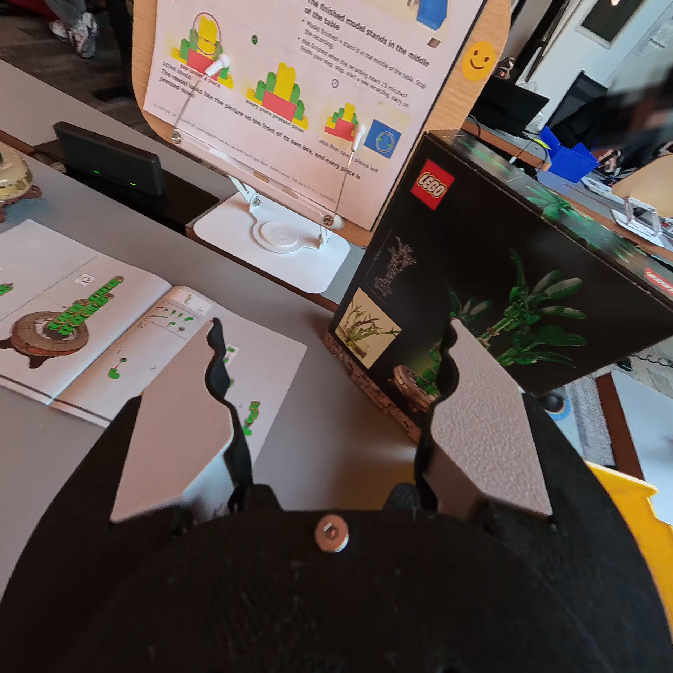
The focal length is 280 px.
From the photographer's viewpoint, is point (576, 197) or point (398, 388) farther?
point (576, 197)

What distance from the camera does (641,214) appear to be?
4.261 feet

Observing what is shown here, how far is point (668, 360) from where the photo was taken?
2056 mm

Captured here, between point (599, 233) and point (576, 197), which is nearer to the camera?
point (599, 233)

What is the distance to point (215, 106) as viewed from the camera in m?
0.30

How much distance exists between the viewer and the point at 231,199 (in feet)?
1.62

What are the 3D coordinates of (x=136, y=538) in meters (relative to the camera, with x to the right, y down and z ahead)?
(-0.038, 0.038, 0.053)

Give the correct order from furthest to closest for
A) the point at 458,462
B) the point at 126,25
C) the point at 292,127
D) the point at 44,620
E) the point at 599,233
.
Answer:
the point at 126,25 → the point at 292,127 → the point at 599,233 → the point at 458,462 → the point at 44,620

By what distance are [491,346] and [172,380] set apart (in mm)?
224

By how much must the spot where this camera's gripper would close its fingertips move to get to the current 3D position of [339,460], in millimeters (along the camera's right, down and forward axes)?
(5, 151, 160)

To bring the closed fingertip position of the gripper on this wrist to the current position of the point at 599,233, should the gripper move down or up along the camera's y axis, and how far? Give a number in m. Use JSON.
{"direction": "up", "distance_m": 0.052}

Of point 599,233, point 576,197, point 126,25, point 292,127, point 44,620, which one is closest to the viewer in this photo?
point 44,620

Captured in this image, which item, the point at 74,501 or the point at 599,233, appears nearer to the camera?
the point at 74,501

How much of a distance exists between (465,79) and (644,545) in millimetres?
471

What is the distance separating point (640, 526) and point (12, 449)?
1.930 feet

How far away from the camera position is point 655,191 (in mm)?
1217

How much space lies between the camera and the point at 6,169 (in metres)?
0.33

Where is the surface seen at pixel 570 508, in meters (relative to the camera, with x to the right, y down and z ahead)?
(0.047, 0.035, 0.057)

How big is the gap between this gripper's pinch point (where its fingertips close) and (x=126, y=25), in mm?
2636

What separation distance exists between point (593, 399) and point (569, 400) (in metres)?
0.13

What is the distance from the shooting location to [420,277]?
0.24 meters

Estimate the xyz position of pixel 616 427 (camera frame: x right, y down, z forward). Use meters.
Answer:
(0.468, 0.151, 0.472)

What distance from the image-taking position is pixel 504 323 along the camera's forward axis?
0.696 ft

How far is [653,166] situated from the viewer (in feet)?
3.77

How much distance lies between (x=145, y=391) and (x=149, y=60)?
39.9cm

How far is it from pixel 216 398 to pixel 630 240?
72.53 inches

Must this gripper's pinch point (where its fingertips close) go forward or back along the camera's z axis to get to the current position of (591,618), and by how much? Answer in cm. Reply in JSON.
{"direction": "back", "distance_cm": 10.9}
